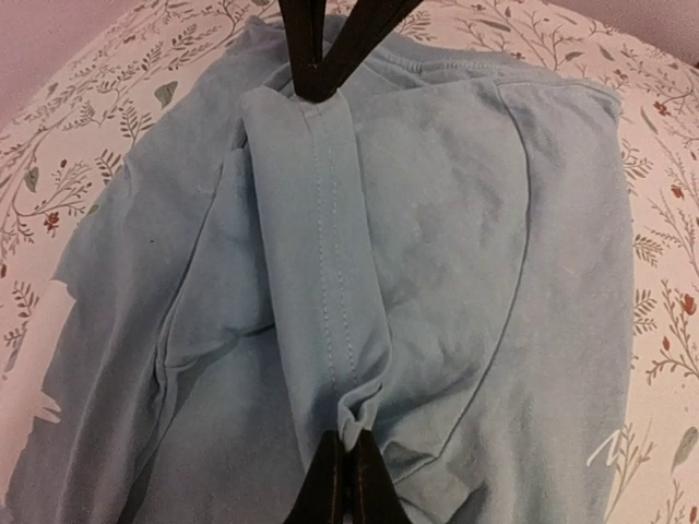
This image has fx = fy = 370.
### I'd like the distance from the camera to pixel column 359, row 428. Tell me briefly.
Estimated at 95 mm.

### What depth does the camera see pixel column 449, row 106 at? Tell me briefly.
Roughly 182 mm.

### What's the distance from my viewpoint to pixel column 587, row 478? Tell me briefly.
About 100 mm from the camera.

